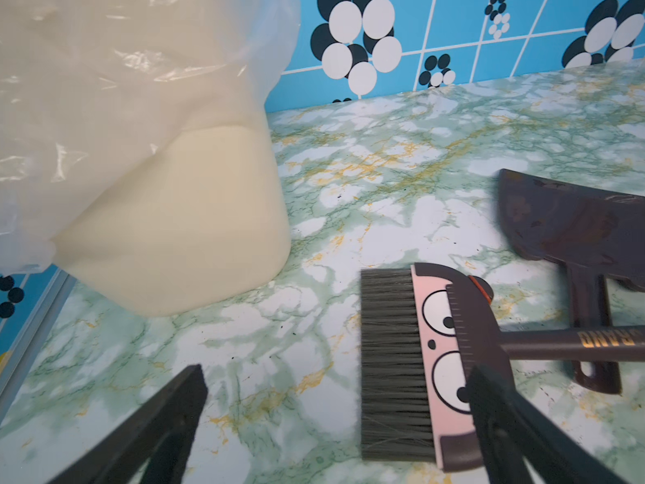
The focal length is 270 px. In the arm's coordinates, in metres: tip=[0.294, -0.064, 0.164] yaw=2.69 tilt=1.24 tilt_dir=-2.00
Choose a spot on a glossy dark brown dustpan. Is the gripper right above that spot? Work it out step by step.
Glossy dark brown dustpan: at (596, 231)
Spot straight below the gripper: (345, 450)
Error right in the image ≈ 0.283 m
Error up in the image ≈ 0.170 m
Image right, in the arm's axes = (cos(yaw), sin(yaw)) = (cos(2.69), sin(2.69)) = (-0.900, 0.436)
Image up, in the arm's axes = (-sin(yaw), cos(yaw)) = (-0.436, -0.900)
Move = error right · image right + error up · image up = 0.283 · (-0.900, 0.436) + 0.170 · (-0.436, -0.900) = (-0.329, -0.030) m
New position = tip + move = (0.294, -0.064) + (-0.329, -0.030) = (-0.035, -0.094) m
Distance to move = √((-0.329)² + (-0.030)²) = 0.330 m
Lined up (within 0.02 m)? 0.330 ≥ 0.02, so no
